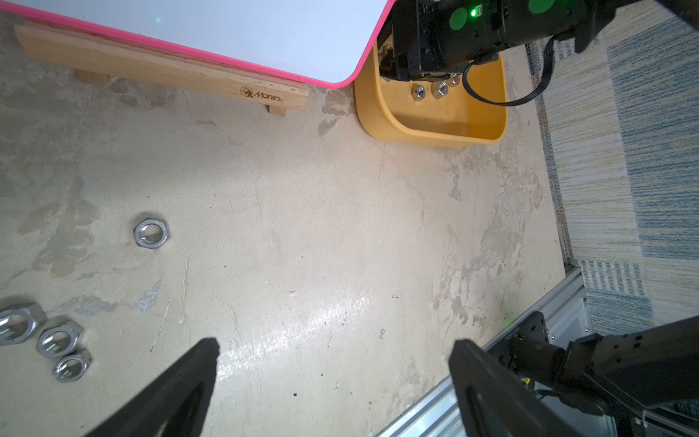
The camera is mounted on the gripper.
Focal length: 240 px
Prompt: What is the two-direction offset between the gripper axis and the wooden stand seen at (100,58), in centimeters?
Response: left 16.1 cm / up 10.1 cm

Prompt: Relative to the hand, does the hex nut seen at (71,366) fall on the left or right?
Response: left

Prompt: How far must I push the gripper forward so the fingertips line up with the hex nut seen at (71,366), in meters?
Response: 0.055 m

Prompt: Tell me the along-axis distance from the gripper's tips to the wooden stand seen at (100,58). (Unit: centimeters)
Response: 12.9 cm

